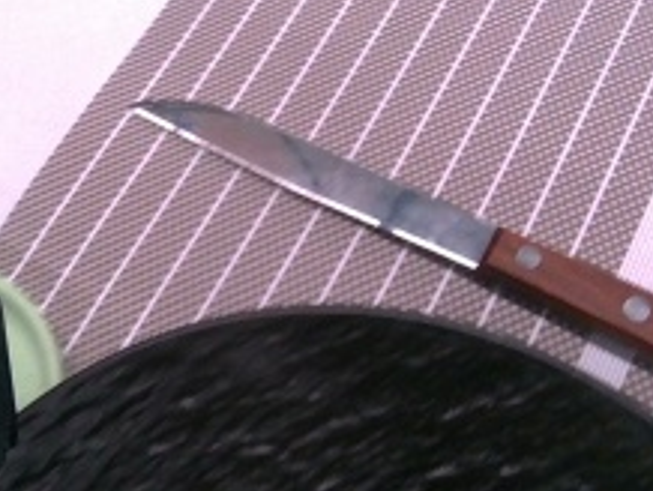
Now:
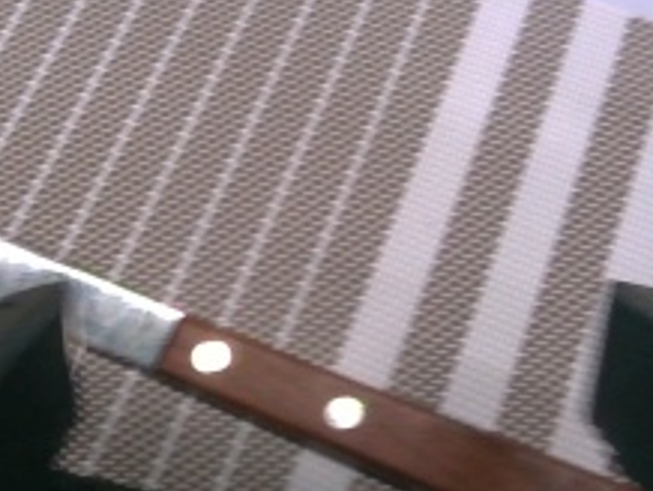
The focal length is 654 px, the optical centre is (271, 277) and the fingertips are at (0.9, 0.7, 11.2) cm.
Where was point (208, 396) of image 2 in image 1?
[522, 288]
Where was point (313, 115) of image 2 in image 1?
[592, 92]
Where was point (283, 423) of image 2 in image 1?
[585, 312]
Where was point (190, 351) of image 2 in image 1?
[511, 252]
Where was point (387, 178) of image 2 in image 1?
out of view
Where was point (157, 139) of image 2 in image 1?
[465, 100]
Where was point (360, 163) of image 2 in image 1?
[632, 132]
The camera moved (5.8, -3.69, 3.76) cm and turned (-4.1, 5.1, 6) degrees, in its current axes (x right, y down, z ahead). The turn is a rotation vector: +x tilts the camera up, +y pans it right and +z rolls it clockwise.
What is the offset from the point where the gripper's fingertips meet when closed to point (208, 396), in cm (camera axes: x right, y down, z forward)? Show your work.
In image 1: (522, 288)
Lens distortion: small
Without the rotation = (522, 288) rotated by (4.1, -5.1, -6) degrees = (455, 219)
Parallax in x = 455 - 208 = 247 px
Pixels from centre = 455 - 271 = 184 px
Depth = (focal length · move right - pixels from centre · move ahead) / parallax = (654 · 5.8 - 184 · 3.76) / 247 = (3793.2 - 691.84) / 247 = 3101.36 / 247 = 12.6 cm
Right of the camera = (x - centre x) · depth / focal length = (208 - 271) · 12.6 / 654 = -1.2 cm
Down from the camera = (y - centre y) · depth / focal length = (396 - 277) · 12.6 / 654 = 2.3 cm
From the fingertips = (right, down, depth) - fingertips = (-1.2, 2.3, 12.6) - (0.9, 0.7, 11.2) = (-2.1, 1.6, 1.4) cm
Would closing now pinch that exact spot? no
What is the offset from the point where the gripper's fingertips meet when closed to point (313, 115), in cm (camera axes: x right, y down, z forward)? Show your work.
In image 1: (592, 92)
Lens distortion: small
Without the rotation = (592, 92) rotated by (4.1, -5.1, -6) degrees = (507, 19)
Parallax in x = 507 - 313 = 194 px
Pixels from centre = 507 - 271 = 236 px
Depth = (focal length · move right - pixels from centre · move ahead) / parallax = (654 · 5.8 - 236 · 3.76) / 194 = (3793.2 - 887.36) / 194 = 2905.84 / 194 = 15.0 cm
Right of the camera = (x - centre x) · depth / focal length = (313 - 271) · 15.0 / 654 = 1.0 cm
Down from the camera = (y - centre y) · depth / focal length = (115 - 277) · 15.0 / 654 = -3.7 cm
From the fingertips = (right, down, depth) - fingertips = (1.0, -3.7, 15.0) - (0.9, 0.7, 11.2) = (0.1, -4.4, 3.8) cm
Would closing now pinch that exact spot? no
